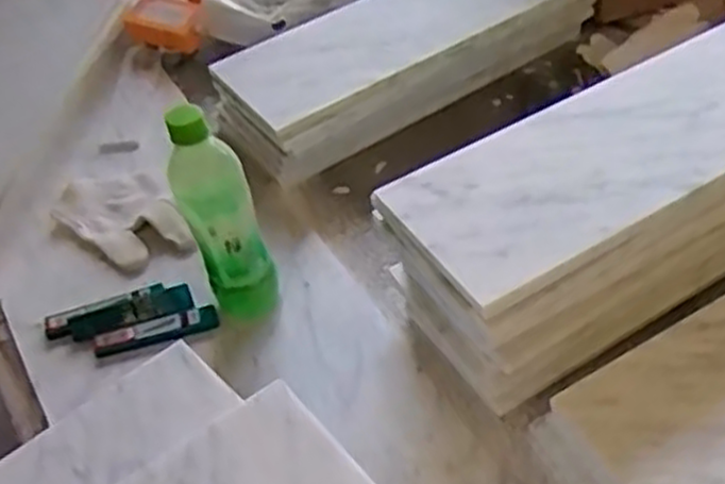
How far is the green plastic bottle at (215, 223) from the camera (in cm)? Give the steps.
Edges: (183, 103), (255, 320)
Actual size ≈ 20.1 cm
Size in the image = √((255 - 183)² + (320 - 103)²) = 229 px
Focal length ≈ 810 px
Depth = focal length × actual size / size in the image = 810 × 20.1 / 229 = 71.1 cm
